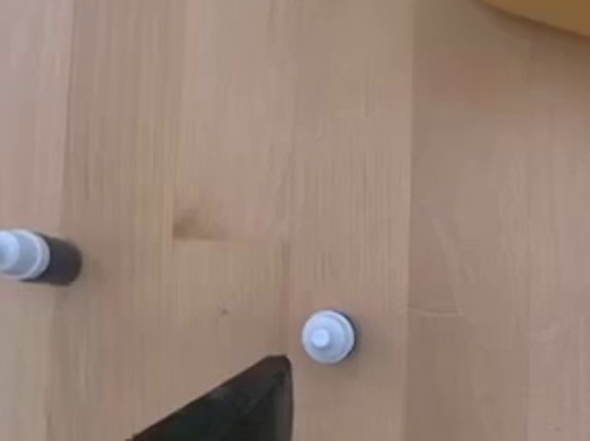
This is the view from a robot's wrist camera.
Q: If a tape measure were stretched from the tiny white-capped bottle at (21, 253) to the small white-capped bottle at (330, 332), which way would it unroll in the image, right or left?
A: right
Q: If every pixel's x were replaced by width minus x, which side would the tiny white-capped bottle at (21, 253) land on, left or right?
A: right
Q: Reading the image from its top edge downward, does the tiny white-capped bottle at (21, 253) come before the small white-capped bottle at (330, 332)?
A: yes
